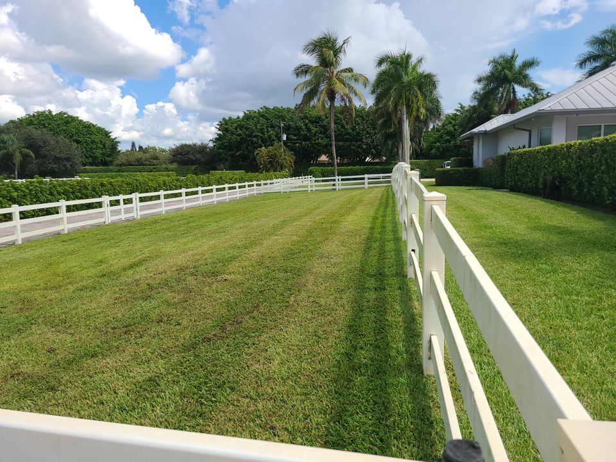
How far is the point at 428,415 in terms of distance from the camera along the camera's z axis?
108 inches

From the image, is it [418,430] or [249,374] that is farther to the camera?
[249,374]

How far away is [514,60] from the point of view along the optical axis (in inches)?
1871

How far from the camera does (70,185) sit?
1994 cm

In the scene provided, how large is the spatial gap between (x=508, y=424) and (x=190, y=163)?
76.6 metres

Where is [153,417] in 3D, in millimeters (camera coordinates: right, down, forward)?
(-984, 1184, 2891)

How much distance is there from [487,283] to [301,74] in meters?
37.5

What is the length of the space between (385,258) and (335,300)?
1970 millimetres

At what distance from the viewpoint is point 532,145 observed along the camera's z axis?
21797 mm

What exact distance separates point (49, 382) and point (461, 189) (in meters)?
22.2

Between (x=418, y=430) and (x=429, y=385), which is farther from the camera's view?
(x=429, y=385)

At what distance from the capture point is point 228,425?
278 centimetres

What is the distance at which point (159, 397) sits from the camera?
315 centimetres

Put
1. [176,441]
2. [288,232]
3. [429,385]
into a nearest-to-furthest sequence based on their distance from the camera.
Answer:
[176,441]
[429,385]
[288,232]

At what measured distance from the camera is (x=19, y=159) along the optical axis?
2445 inches

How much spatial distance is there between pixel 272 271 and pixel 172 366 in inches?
111

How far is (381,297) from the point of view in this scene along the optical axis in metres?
4.91

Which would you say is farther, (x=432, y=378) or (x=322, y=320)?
(x=322, y=320)

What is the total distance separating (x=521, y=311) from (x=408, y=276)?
5.32ft

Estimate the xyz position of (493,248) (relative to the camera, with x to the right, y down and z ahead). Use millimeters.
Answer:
(2808, 268, 6906)

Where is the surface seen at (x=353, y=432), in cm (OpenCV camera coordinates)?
(27, 117, 264)

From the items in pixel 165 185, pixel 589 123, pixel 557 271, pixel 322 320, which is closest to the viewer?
pixel 322 320

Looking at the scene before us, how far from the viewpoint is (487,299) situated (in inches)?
56.0
